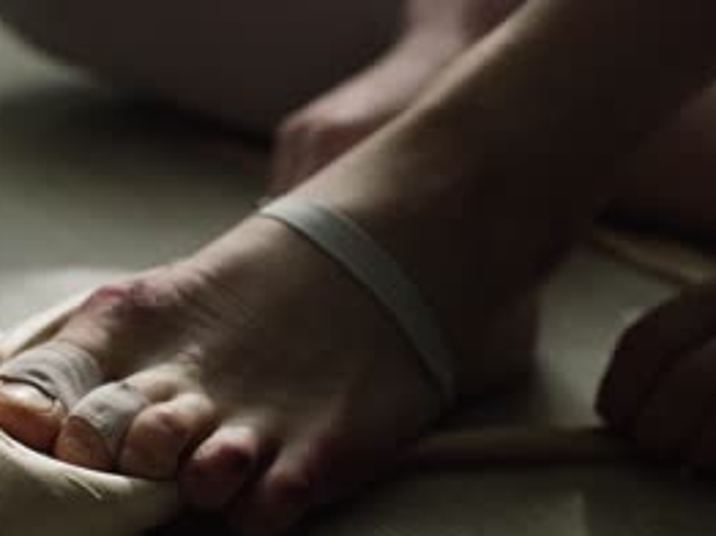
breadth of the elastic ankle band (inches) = 0.5
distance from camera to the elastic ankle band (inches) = 34.2
